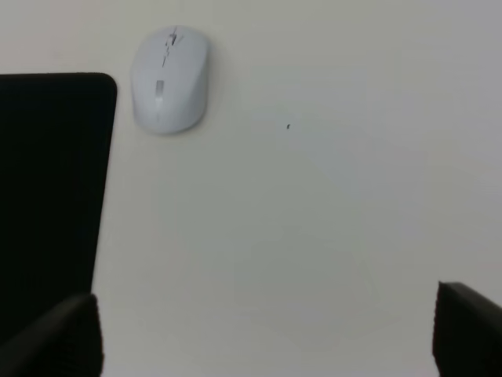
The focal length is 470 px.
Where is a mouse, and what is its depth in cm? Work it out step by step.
Position in the image: (169, 66)
Endpoints: (131, 78), (207, 81)
Apparent size = sqrt((207 - 131)**2 + (81 - 78)**2) = 76 px
Real size ~ 6.2 cm
Distance = focal length * real size / apparent size = 470 * 6.2 / 76 = 38.3 cm
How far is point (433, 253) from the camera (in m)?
0.31
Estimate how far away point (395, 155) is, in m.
0.34
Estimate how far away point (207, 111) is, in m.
0.36
